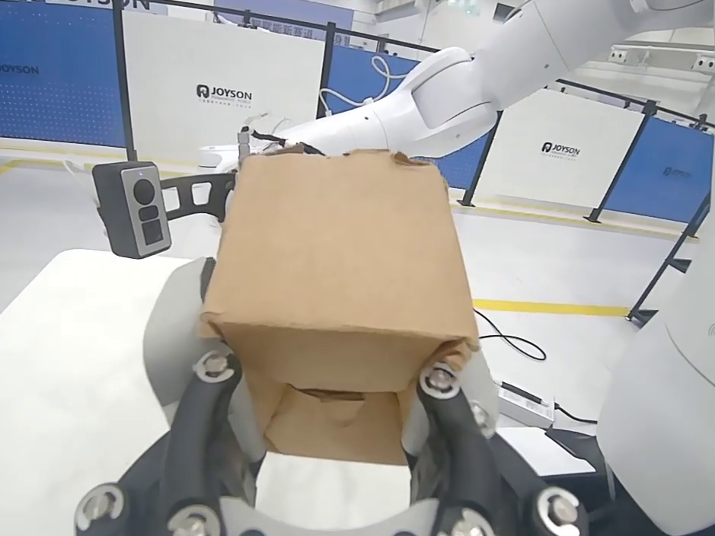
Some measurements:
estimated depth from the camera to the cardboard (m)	0.10
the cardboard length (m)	0.11
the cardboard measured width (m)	0.07
